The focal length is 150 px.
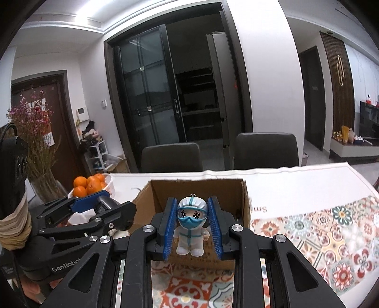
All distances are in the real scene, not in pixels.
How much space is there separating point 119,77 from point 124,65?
170 mm

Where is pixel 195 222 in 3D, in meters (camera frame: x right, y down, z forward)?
(0.003, 0.045, 0.106)

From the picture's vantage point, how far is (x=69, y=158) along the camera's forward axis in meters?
1.474

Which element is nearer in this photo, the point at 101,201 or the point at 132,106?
the point at 101,201

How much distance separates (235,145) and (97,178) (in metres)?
0.734

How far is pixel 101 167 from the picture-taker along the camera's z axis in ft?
5.606

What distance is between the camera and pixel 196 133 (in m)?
3.424

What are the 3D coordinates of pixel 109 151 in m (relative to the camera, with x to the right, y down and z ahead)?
(-1.176, -0.163, 1.838)

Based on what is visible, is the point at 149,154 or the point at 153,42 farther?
the point at 153,42

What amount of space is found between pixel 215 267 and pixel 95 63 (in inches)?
90.54

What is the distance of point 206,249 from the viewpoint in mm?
210

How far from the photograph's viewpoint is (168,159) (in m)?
0.784

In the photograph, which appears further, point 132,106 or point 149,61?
point 132,106

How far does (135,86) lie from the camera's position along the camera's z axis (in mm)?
1479

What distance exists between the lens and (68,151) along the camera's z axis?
145.6 centimetres

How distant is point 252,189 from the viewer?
0.496 metres

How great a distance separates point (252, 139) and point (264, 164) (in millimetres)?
153

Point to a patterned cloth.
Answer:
(331, 228)
